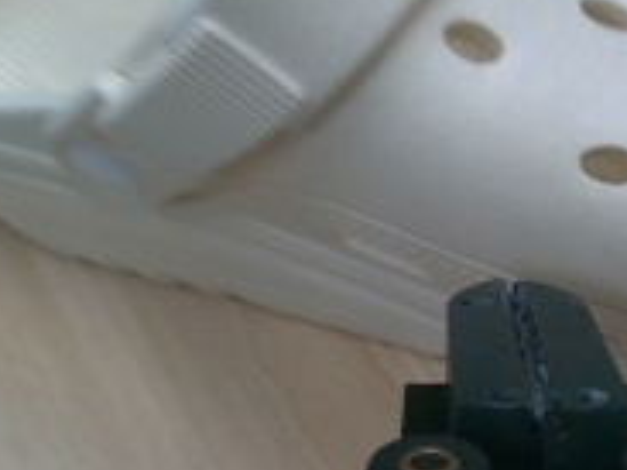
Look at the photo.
What's the as-the-crow-flies distance from point (577, 142) to point (371, 334)? (Unit: inches) Tell me briefly.
Around 3.5in.
Range to point (371, 334)? (Unit: inches) Answer in a sentence.
It's about 6.7in away.
Point (197, 197) — depth? (Unit: inches) Tell me briefly.
Depth: 6.0in.
In this photo, does point (450, 80) lie less than 8.5in from the point the shot was taken from? True or false?
true
please estimate depth for point (118, 125)
(Unit: inches) Answer in a sentence.
Point (118, 125) sits about 5.1in away.
Okay, point (577, 142) versus point (334, 224): which one's closer to the camera? Tell me briefly.
Should be point (577, 142).
Is the gap between the camera and point (426, 53) smaller than 2in? True or false?
false
